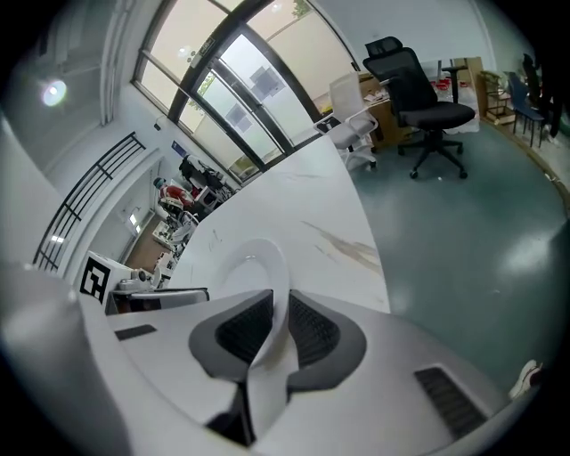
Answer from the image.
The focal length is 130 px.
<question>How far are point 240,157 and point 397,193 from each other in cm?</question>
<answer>313cm</answer>
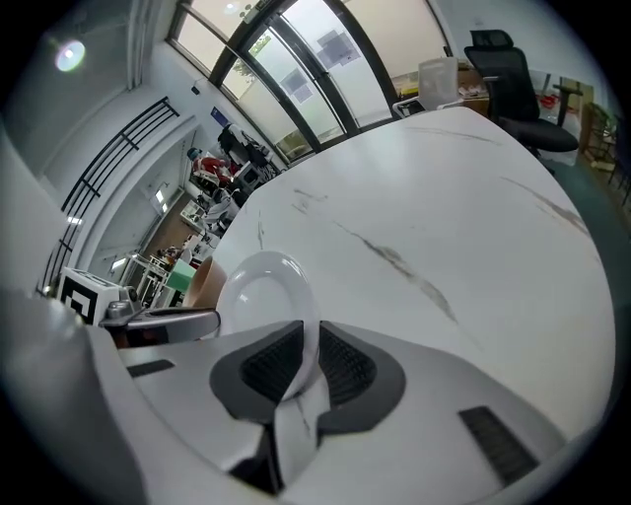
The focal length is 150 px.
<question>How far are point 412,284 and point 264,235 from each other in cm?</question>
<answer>24cm</answer>
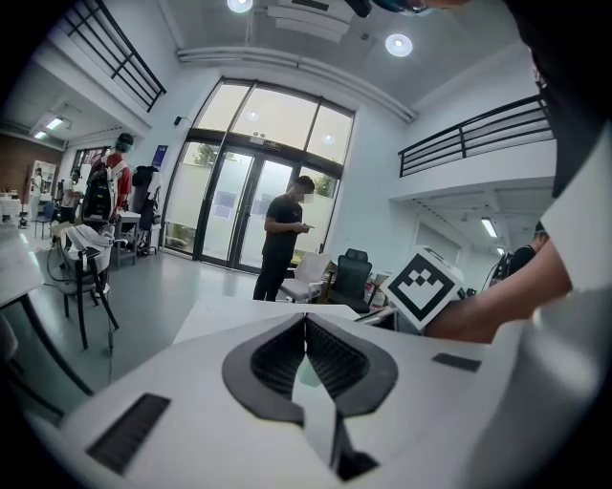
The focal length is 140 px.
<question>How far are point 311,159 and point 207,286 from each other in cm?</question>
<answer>300cm</answer>
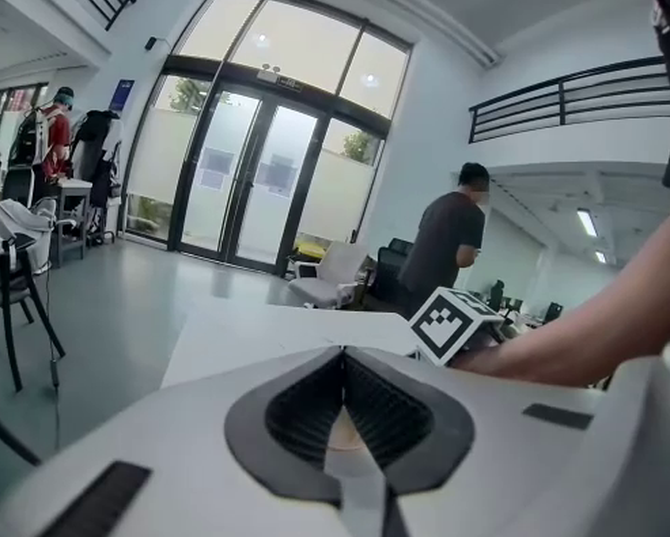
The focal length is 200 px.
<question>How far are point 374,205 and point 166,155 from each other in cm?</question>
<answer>298cm</answer>
